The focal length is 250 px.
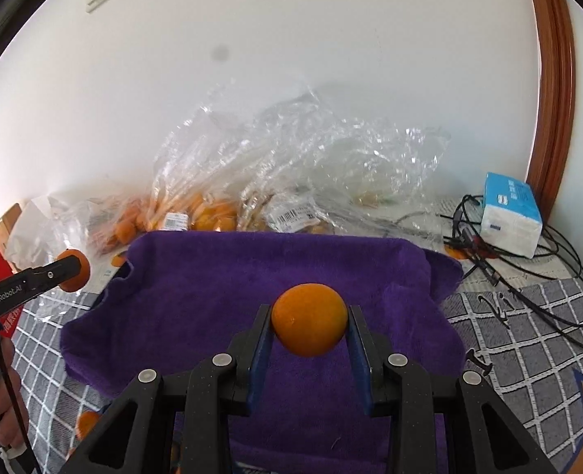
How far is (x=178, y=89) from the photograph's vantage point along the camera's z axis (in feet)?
1.064

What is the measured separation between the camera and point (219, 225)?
12.85 inches

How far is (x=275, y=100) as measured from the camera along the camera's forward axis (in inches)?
12.81

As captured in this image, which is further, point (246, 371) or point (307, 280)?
point (307, 280)

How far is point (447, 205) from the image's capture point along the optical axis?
13.58 inches

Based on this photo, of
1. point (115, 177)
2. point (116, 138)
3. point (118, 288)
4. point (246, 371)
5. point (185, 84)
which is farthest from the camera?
point (115, 177)

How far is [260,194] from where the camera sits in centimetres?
32.7

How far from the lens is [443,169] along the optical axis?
34.8 cm

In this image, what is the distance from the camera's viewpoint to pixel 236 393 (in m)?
0.062

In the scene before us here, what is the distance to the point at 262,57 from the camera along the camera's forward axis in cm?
29.2

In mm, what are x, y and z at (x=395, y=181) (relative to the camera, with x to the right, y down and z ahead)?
(133, -73, 302)

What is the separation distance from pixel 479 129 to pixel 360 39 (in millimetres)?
238

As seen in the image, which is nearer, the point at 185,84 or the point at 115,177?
the point at 185,84

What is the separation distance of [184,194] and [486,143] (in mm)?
501

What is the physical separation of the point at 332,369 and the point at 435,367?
3.03 inches

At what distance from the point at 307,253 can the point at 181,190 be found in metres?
0.231

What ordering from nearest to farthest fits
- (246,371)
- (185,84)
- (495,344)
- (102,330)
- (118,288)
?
(246,371), (495,344), (102,330), (118,288), (185,84)

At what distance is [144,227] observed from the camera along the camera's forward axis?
1.246 ft

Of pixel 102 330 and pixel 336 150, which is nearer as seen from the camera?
pixel 102 330

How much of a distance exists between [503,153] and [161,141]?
1.976ft

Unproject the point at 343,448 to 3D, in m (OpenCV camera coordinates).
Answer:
(0.032, 0.138, 0.120)

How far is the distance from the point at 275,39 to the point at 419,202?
0.997 ft

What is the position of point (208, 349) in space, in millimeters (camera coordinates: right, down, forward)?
(-74, 97, 197)
